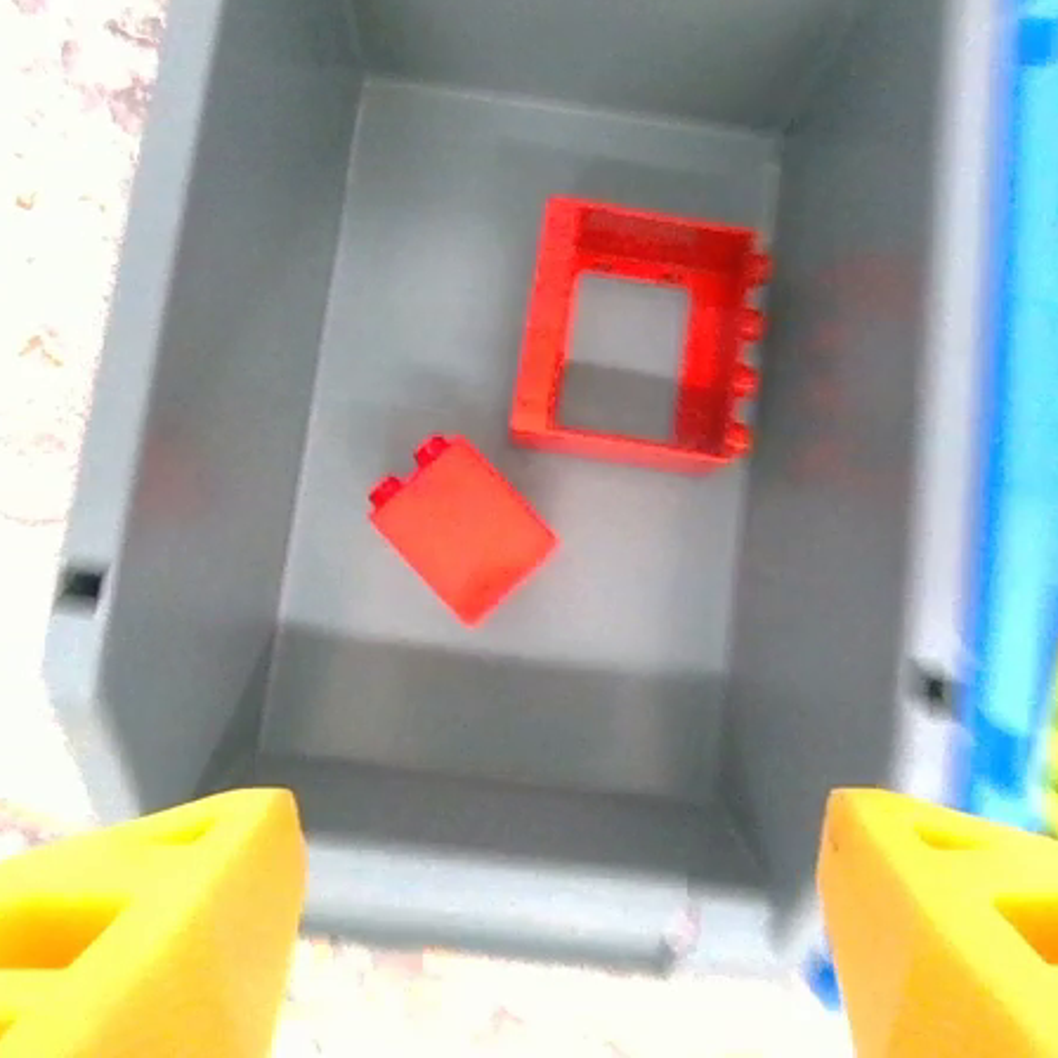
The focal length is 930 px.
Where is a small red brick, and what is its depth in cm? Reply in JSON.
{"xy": [461, 530], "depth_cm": 23.5}
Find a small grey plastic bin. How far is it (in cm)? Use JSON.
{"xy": [206, 397], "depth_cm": 18.1}
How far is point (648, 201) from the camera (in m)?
0.280
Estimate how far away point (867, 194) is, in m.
0.202
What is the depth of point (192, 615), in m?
0.189
